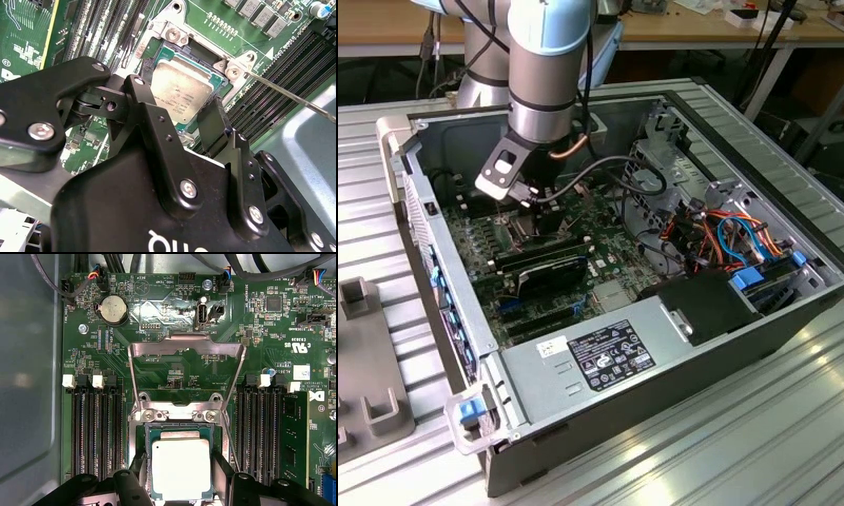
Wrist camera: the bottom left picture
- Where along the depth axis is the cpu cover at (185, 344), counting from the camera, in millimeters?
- I'd say 107 mm.
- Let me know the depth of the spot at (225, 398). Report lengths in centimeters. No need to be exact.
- Looks like 15 cm.
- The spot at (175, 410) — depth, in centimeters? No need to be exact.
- About 15 cm.
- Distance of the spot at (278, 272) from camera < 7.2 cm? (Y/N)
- N
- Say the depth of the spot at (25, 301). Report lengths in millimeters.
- It's about 120 mm away.
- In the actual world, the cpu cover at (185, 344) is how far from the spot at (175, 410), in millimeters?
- My estimate is 60 mm.
